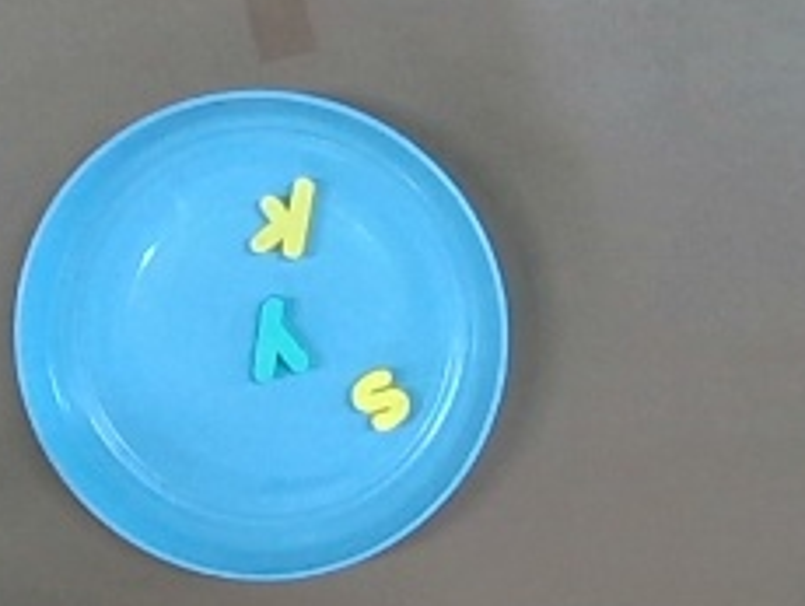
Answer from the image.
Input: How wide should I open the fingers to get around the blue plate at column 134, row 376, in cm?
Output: 19.9cm
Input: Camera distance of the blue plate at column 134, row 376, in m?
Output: 0.564m
